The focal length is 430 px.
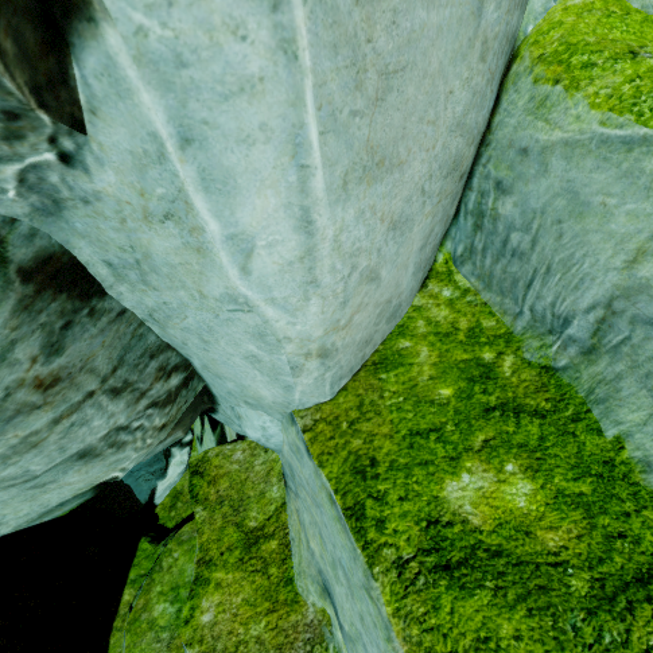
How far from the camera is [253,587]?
7.28 ft

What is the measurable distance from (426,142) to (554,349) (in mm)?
848

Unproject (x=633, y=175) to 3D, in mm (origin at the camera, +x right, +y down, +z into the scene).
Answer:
(832, -409, 1131)

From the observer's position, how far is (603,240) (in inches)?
48.6

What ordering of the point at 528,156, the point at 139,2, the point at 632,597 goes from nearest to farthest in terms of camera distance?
the point at 139,2 → the point at 632,597 → the point at 528,156

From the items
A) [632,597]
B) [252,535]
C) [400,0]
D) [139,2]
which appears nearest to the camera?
[139,2]

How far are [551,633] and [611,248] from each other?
1022 millimetres

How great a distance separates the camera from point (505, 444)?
1.36 m

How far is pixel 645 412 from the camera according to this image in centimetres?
122

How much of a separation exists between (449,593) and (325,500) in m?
0.48

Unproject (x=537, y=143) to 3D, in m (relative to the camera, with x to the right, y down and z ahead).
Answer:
(0.68, -0.59, 1.35)

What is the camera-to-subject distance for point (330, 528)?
1.52 meters

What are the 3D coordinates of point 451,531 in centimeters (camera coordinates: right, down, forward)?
(36, 58, 124)

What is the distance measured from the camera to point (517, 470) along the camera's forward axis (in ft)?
4.28

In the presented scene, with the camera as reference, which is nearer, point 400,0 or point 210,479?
point 400,0

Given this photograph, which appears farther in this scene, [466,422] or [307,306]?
[466,422]

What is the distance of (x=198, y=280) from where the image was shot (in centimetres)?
111

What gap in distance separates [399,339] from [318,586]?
46.9 inches

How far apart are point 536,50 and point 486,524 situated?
149cm

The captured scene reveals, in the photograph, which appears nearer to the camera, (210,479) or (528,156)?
(528,156)

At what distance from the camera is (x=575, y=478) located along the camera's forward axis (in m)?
1.25

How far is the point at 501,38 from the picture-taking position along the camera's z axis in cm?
126

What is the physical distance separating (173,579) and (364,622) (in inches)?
286
